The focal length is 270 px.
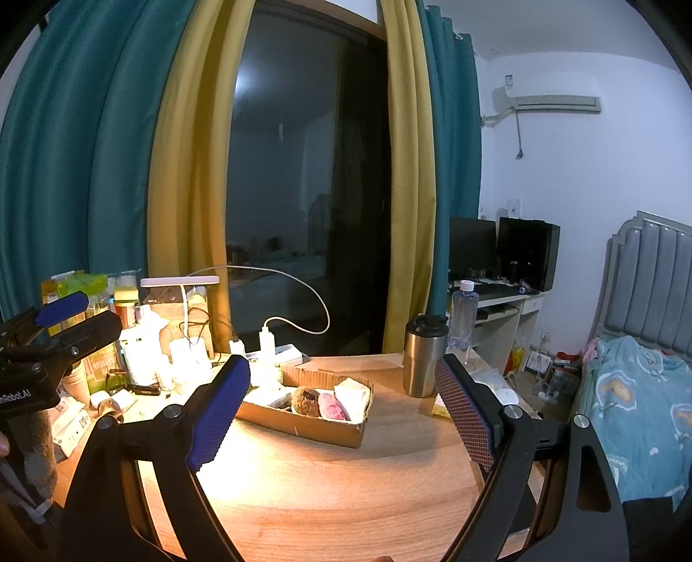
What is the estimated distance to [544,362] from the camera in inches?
60.31

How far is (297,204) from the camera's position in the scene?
1.06 metres

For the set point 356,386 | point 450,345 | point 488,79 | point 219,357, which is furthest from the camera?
point 488,79

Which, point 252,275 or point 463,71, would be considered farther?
point 463,71

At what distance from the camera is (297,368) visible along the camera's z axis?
510 mm

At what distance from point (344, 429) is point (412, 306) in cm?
84.4

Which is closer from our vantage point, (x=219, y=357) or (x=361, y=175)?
(x=219, y=357)

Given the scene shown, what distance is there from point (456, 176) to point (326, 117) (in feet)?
2.73

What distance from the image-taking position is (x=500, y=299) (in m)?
1.20

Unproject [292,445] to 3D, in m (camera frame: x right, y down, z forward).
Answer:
(-0.084, 0.275, 0.387)

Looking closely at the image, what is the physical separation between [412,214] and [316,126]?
1.900 ft

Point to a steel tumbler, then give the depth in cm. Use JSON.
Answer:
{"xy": [420, 355], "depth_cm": 48.7}

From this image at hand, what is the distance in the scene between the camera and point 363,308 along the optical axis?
126.3 centimetres

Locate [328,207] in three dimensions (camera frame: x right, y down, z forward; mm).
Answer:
(-59, -331, 1141)

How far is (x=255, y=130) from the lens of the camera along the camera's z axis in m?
0.89

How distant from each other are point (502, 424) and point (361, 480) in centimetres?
35.3

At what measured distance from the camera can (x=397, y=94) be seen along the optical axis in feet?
2.94

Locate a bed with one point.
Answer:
(640, 397)

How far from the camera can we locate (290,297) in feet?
3.51

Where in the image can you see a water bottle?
(462,318)

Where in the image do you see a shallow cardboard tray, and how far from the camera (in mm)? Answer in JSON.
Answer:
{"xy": [302, 426], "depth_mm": 388}
